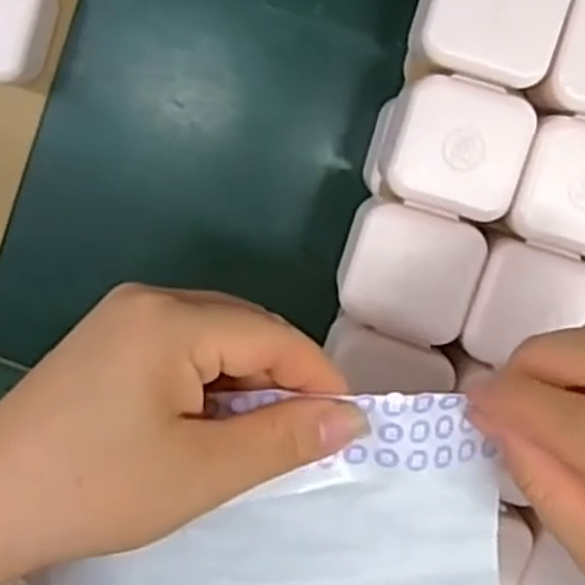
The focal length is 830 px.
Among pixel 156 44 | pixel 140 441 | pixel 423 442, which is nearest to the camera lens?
pixel 140 441

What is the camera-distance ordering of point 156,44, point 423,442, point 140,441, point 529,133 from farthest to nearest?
point 156,44, point 529,133, point 423,442, point 140,441

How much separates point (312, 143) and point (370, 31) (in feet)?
0.219

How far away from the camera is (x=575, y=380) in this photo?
0.845ft

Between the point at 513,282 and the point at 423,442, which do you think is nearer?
the point at 423,442

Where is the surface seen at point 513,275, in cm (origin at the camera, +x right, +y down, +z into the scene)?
(9.4, -0.8, 36.4)

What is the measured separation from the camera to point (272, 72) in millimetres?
435

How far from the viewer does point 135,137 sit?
43.9 cm

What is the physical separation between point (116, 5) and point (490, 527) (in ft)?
0.976

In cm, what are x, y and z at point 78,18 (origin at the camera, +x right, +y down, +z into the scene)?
(-11.1, -14.2, 41.4)

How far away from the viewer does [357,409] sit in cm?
26.8

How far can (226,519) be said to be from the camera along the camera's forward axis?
0.282 metres

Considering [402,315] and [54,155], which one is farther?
[54,155]

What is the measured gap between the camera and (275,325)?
258mm

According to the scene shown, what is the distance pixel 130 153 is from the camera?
1.453 feet

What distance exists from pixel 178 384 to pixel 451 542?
0.123 meters

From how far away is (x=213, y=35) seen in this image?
0.422 m

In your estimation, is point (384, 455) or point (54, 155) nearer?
point (384, 455)

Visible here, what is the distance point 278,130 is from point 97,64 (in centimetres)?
10.2

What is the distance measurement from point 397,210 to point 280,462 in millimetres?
147

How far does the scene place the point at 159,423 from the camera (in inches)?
9.13

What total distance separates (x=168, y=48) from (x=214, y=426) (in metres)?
0.248

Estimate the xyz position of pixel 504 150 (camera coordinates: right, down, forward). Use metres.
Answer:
(0.089, -0.060, 0.353)
